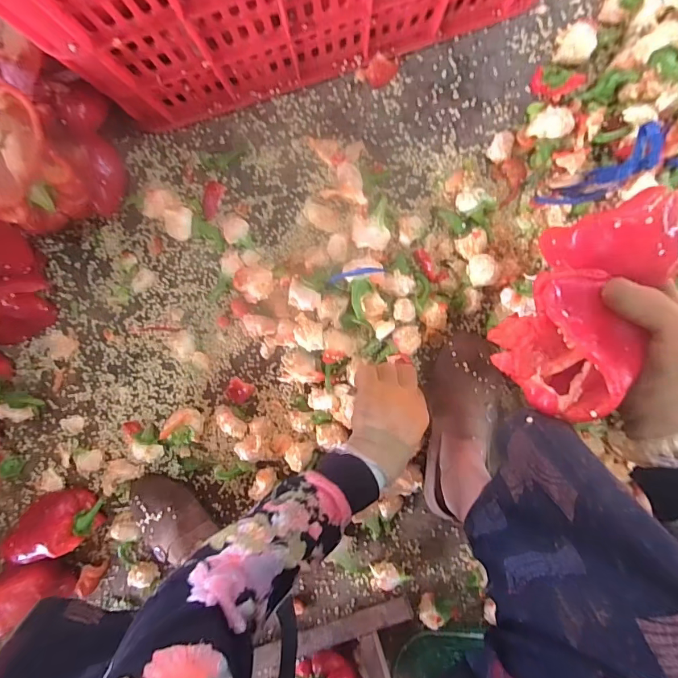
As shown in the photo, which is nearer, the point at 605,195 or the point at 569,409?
the point at 569,409

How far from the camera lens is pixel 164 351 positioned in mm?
563

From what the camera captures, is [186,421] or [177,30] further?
[186,421]

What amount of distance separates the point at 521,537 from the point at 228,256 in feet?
1.451

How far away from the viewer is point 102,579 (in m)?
0.601

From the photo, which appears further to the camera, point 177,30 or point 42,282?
point 42,282

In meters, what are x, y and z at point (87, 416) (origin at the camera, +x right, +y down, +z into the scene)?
(-0.361, 0.111, 0.579)

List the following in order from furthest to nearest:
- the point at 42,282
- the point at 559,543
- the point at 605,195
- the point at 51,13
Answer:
the point at 42,282 > the point at 605,195 > the point at 51,13 > the point at 559,543

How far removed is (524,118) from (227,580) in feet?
1.900

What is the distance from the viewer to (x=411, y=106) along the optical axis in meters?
0.517

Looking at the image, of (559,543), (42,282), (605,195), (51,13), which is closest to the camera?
(559,543)

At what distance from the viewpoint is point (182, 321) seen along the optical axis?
0.556 meters

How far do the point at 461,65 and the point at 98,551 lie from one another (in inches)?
32.36

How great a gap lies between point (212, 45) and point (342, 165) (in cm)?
18.3

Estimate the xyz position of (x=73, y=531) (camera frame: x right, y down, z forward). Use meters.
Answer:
(-0.360, 0.261, 0.541)

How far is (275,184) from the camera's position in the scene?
0.537 metres

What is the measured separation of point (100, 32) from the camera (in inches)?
13.76

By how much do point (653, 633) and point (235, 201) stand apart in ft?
1.782

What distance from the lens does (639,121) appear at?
0.455 m

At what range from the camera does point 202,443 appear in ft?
1.881

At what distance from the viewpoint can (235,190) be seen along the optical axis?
538mm

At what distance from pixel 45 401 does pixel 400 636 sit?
24.65 inches

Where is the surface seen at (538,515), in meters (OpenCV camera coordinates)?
(0.145, 0.129, 0.304)
